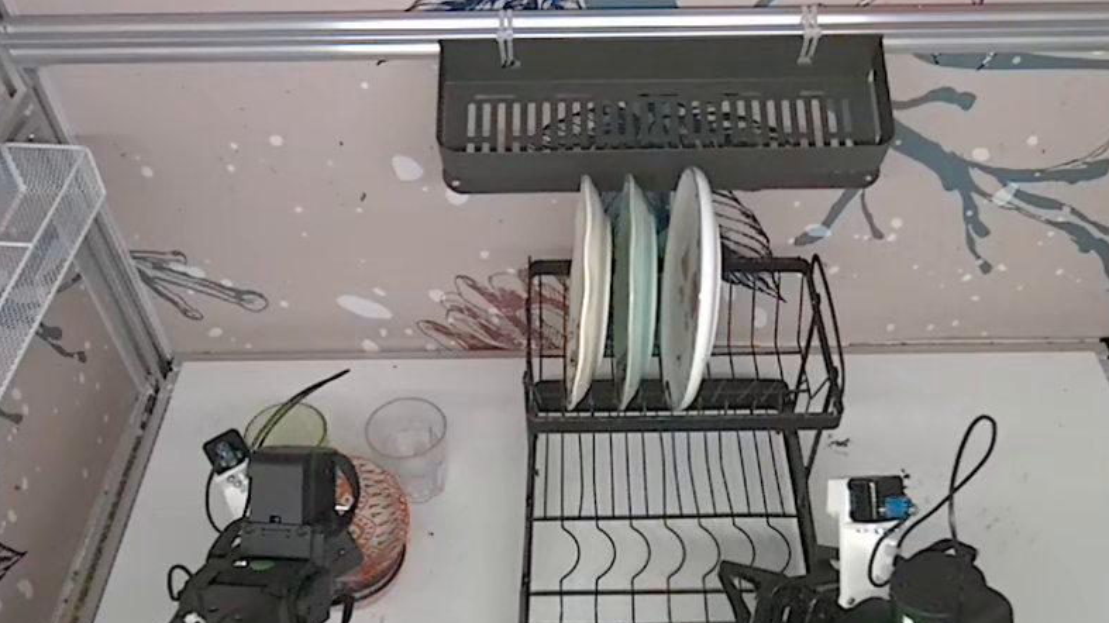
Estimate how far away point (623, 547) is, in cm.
103.7
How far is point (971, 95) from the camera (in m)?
1.03
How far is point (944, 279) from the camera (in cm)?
121.1
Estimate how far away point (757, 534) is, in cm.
104.0
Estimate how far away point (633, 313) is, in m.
0.78
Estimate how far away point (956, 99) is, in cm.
103.5
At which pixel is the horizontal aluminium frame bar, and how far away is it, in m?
(21, 33), 0.944 m
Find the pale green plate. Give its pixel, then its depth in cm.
(634, 257), 78.0 cm
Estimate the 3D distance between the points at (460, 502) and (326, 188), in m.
0.37
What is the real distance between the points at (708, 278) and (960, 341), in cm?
62.5
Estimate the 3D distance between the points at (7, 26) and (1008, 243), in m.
1.04
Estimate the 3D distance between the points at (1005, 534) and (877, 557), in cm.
45.2
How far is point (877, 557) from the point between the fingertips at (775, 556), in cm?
14.0
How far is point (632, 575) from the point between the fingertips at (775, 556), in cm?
22.2
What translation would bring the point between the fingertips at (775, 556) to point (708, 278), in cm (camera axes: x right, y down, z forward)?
-5.9, -21.5, -4.2
